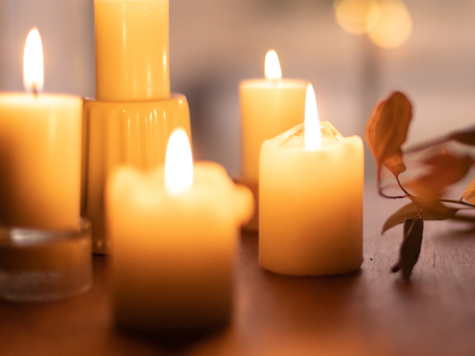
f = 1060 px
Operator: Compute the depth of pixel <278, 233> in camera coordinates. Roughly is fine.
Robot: Approx. 0.69m.
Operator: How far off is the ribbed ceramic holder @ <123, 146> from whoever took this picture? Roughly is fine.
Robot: Approx. 0.72m.
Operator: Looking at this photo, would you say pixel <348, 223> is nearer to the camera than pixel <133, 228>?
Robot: Nope.
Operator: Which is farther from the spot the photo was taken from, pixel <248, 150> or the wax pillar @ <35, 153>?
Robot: Pixel <248, 150>.
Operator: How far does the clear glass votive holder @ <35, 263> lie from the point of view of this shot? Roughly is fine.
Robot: Approx. 0.63m.
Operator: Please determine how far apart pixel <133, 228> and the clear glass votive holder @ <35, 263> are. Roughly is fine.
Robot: Approx. 0.09m.
